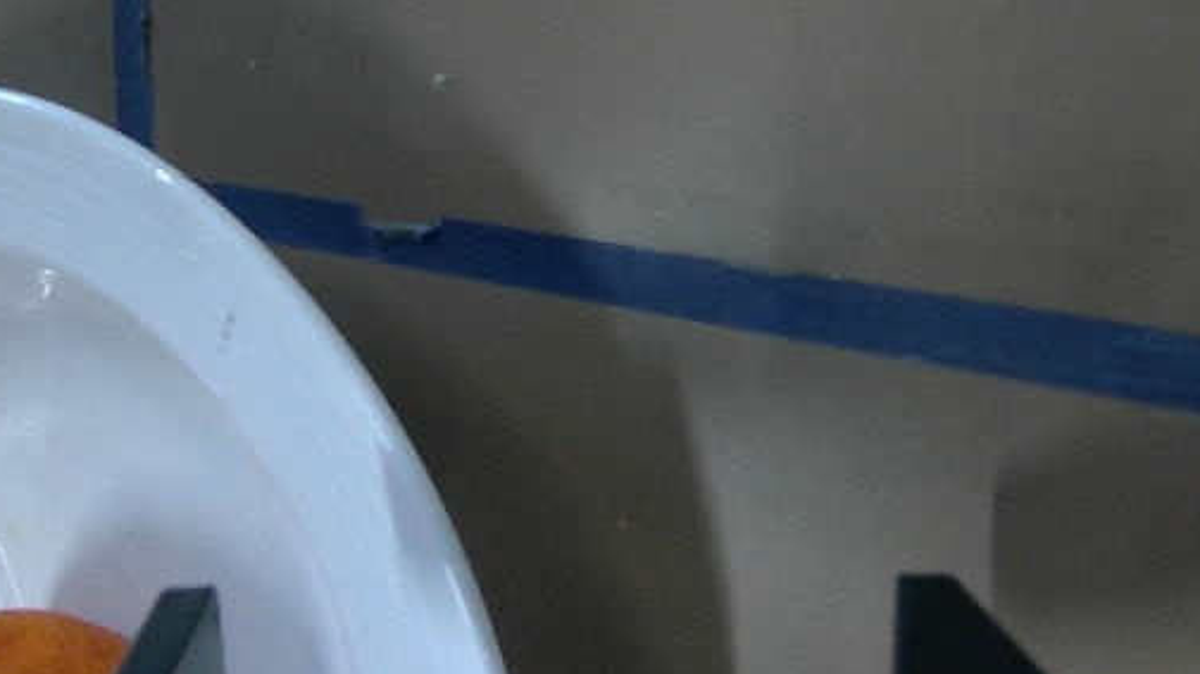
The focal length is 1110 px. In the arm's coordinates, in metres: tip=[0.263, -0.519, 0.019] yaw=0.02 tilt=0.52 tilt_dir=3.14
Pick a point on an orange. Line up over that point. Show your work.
Orange: at (22, 670)
Spot straight below the gripper: (609, 550)
Gap right in the image ~ -0.106 m
Gap up in the image ~ -0.032 m
Image right, in the arm's axes = (cos(yaw), sin(yaw)) = (cos(0.02), sin(0.02)) = (1.000, 0.020)
Image up, in the arm's axes = (-sin(yaw), cos(yaw)) = (-0.020, 1.000)
Move = gap right * image right + gap up * image up = -0.106 * (1.000, 0.020) + (-0.032) * (-0.020, 1.000) = (-0.105, -0.034) m
Goal = tip + move = (0.263, -0.519) + (-0.105, -0.034) = (0.158, -0.553) m
Distance to move = sqrt((-0.105)**2 + (-0.034)**2) = 0.110 m
Lined up before moving (within 0.02 m)? 0.110 >= 0.02, so no
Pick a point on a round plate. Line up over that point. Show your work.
Round plate: at (13, 372)
Spot straight below the gripper: (609, 550)
Gap right in the image ~ -0.126 m
Gap up in the image ~ 0.020 m
Image right, in the arm's axes = (cos(yaw), sin(yaw)) = (cos(0.02), sin(0.02)) = (1.000, 0.020)
Image up, in the arm's axes = (-sin(yaw), cos(yaw)) = (-0.020, 1.000)
Move = gap right * image right + gap up * image up = -0.126 * (1.000, 0.020) + 0.020 * (-0.020, 1.000) = (-0.126, 0.017) m
Goal = tip + move = (0.263, -0.519) + (-0.126, 0.017) = (0.137, -0.502) m
Distance to move = sqrt((-0.126)**2 + 0.017**2) = 0.127 m
Lined up before moving (within 0.02 m)? 0.127 >= 0.02, so no
